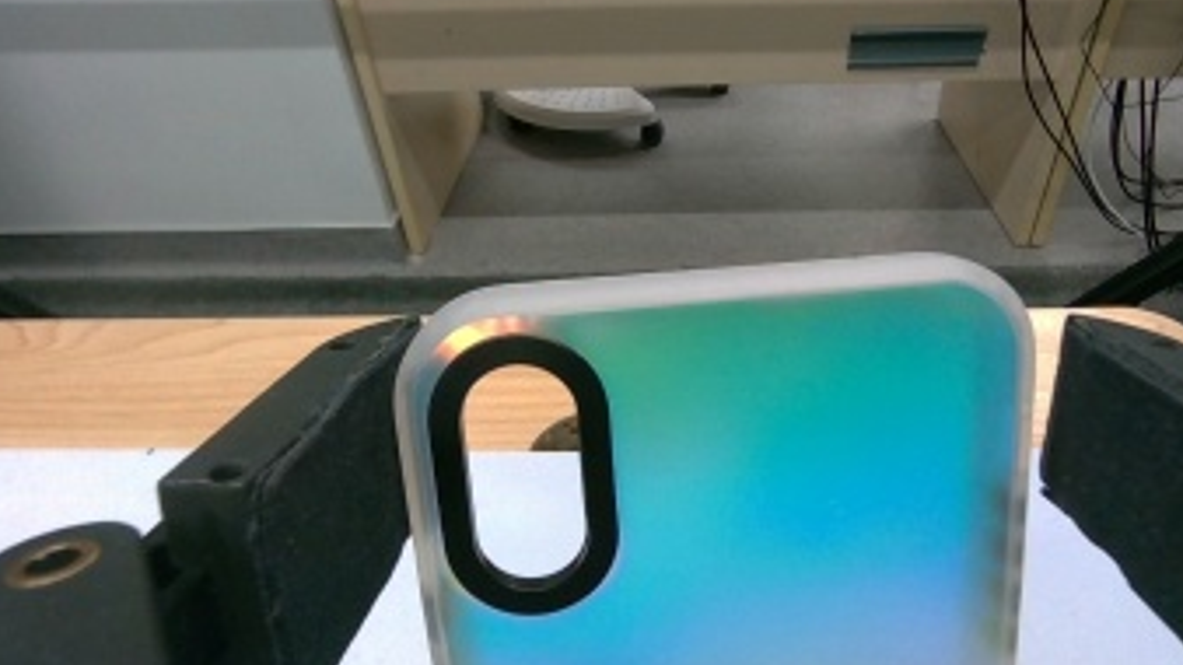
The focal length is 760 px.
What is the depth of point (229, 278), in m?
1.441
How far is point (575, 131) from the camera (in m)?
1.896
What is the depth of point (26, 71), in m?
1.243
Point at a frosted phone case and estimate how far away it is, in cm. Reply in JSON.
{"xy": [785, 589], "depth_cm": 8.6}
